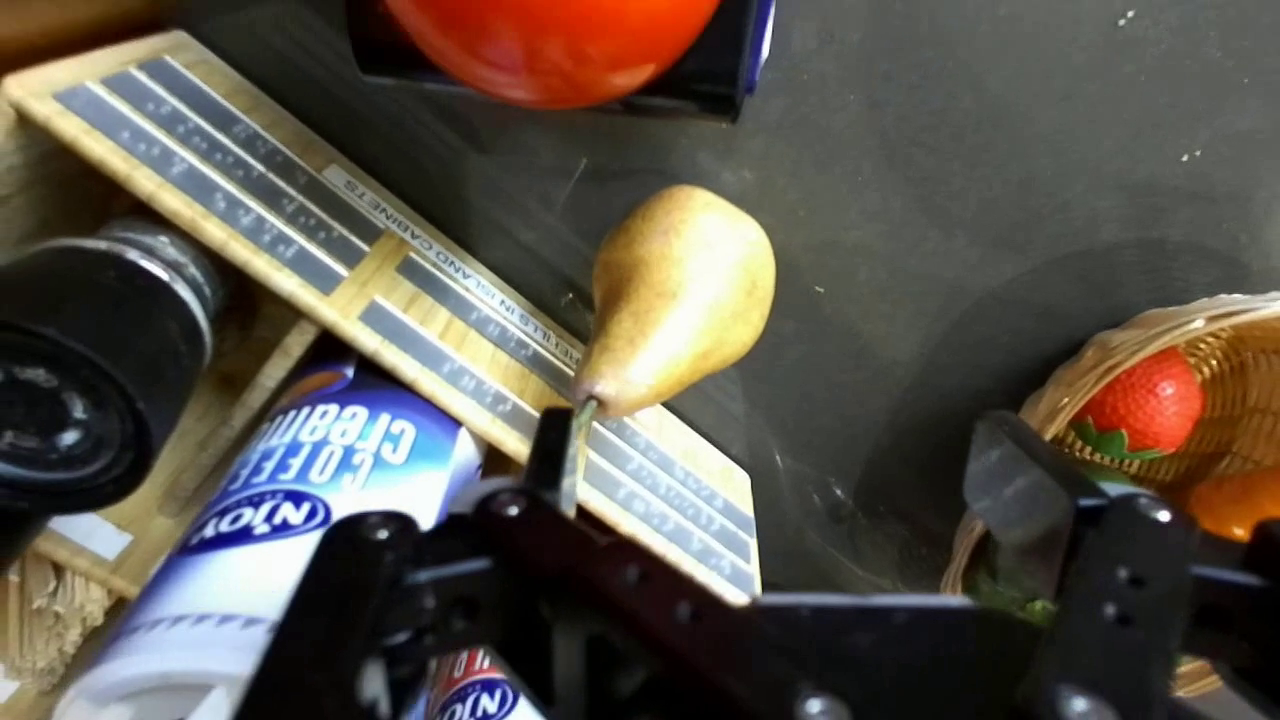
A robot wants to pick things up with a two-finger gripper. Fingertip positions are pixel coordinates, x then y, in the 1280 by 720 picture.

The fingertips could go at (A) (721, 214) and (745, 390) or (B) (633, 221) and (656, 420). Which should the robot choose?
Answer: B

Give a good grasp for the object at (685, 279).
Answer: [[543, 289], [772, 379]]

